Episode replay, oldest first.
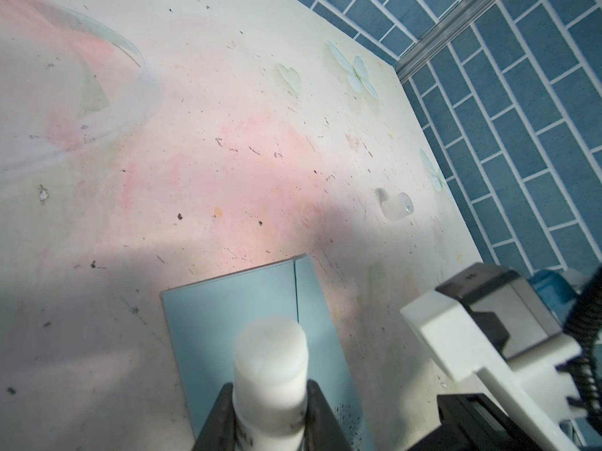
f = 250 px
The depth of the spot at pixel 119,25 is 165 millimeters.
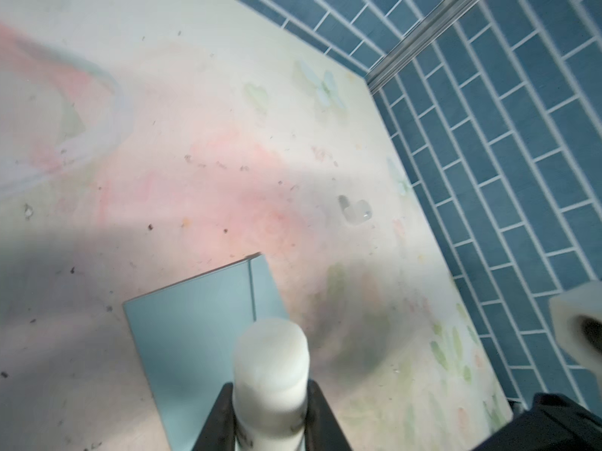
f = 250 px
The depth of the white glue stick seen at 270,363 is 66 millimeters.
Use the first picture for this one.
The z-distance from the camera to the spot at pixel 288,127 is 253 millimeters.
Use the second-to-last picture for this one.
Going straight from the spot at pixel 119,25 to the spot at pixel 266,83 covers 125 millimeters.
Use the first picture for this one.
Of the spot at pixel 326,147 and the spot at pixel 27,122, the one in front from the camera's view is the spot at pixel 27,122.
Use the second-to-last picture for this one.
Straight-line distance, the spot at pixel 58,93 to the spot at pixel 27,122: 24 millimeters.
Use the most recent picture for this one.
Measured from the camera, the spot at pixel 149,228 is 159 millimeters away.
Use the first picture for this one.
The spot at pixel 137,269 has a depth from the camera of 116 millimeters.
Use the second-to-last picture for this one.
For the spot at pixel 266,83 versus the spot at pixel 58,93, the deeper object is the spot at pixel 266,83.
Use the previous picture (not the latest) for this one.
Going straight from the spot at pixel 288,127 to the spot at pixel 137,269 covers 187 millimeters.
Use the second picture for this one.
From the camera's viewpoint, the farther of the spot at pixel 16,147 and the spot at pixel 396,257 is the spot at pixel 396,257.
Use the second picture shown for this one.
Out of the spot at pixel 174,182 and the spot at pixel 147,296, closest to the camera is the spot at pixel 147,296.
